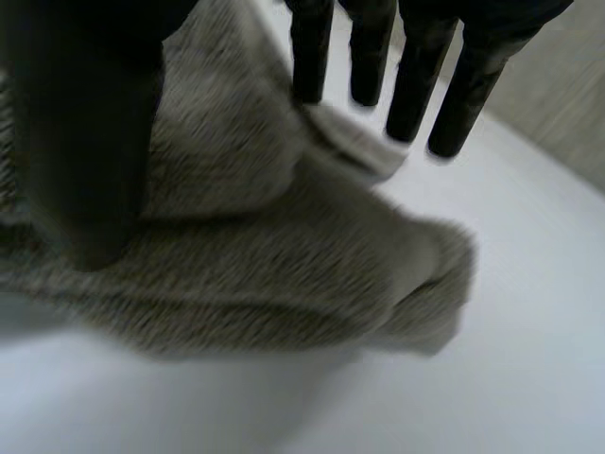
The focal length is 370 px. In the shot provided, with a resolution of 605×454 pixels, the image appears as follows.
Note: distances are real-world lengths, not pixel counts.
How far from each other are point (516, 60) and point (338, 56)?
0.928 ft

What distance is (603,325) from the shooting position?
0.27 meters

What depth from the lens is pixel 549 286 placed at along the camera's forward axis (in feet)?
0.92

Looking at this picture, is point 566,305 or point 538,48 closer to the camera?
point 566,305

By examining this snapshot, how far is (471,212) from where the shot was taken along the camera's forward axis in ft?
1.05

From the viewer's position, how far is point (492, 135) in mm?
524

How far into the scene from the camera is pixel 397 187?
30.5 centimetres

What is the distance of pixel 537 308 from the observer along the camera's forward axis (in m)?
0.25

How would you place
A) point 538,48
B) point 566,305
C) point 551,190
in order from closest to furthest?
point 566,305
point 551,190
point 538,48

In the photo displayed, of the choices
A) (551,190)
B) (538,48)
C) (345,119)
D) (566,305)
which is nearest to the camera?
(566,305)

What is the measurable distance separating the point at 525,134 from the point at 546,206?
243 millimetres

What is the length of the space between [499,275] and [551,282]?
56 millimetres

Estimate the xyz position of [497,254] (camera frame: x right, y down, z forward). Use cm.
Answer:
(15.2, 2.4, 28.4)

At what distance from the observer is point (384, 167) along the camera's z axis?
1.013ft

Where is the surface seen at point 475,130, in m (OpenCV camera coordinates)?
(0.242, -0.129, 0.511)

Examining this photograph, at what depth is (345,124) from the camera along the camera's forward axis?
326mm

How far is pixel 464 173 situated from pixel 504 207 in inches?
2.00

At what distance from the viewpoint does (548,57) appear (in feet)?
1.79

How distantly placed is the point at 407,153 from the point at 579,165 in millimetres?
358

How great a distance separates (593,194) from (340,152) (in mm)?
428

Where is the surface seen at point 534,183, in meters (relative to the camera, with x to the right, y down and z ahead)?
(0.281, -0.049, 0.441)

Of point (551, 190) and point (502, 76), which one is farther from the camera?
point (502, 76)
